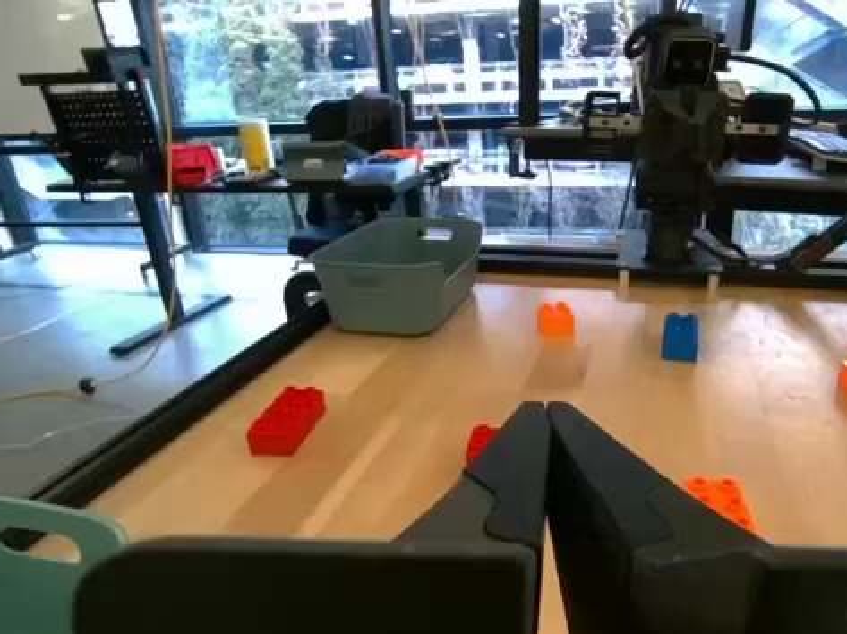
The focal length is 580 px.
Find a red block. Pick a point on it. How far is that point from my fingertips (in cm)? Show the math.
Where the fingertips would meet: at (546, 429), depth ≈ 11.0 cm
Red block: at (282, 428), depth ≈ 40.9 cm
Ahead = object depth − fingertip depth = 40.9 − 11.0 = 29.9 cm
Right of the fingertips ≈ -15.9 cm
Down from the fingertips ≈ 5.2 cm
Total distance = √(ahead² + right² + down²) = √(29.9² + (-15.9)² + 5.2²) = 34.3 cm
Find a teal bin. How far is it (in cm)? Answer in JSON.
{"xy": [398, 269], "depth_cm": 56.6}
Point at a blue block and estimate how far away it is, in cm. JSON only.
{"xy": [679, 337], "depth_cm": 52.5}
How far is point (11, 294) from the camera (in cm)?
379.6
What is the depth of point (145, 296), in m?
3.72
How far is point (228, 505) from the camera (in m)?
0.36
